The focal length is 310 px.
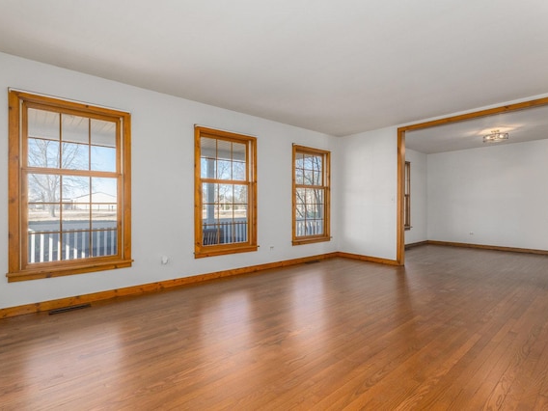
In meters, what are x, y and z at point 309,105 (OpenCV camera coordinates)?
(0.57, -1.62, 5.03)

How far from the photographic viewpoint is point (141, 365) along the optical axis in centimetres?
231

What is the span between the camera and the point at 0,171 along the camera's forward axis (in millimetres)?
3236

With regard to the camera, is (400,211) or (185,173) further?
(400,211)

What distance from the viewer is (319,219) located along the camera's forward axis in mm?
7111

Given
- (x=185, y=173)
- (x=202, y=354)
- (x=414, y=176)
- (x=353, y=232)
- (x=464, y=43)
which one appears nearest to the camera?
(x=202, y=354)

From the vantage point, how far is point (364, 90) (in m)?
4.35

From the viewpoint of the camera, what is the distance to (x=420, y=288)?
452 centimetres

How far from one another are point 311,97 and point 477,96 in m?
2.43

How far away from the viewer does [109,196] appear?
4.06 m

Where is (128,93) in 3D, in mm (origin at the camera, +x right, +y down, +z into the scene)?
(-1977, -1530, 4162)

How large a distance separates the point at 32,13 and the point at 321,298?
414cm

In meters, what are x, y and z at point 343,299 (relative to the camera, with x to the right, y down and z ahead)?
(0.89, 1.20, 3.97)

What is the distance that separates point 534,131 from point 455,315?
5.88m

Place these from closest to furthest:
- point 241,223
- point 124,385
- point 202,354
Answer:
1. point 124,385
2. point 202,354
3. point 241,223

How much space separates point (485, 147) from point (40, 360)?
1024 centimetres

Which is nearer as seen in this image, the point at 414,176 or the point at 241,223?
the point at 241,223

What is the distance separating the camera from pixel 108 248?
4.07 metres

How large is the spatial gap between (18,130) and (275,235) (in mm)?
4163

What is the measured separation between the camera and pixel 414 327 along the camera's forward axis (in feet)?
10.1

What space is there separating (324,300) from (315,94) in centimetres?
287

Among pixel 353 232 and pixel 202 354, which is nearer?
pixel 202 354

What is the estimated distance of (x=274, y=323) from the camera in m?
3.16
